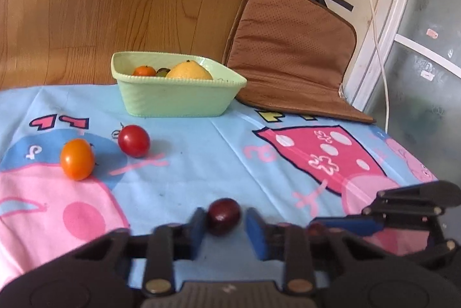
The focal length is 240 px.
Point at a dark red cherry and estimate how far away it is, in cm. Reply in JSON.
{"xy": [224, 215], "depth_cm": 15.0}
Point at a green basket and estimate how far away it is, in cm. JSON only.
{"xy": [175, 97], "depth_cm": 26.4}
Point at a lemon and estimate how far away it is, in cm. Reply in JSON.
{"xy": [190, 71], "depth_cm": 27.6}
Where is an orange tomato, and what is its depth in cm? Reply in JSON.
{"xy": [77, 159], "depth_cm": 15.4}
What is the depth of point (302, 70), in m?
0.529
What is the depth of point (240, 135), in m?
0.284
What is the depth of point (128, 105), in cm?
25.9
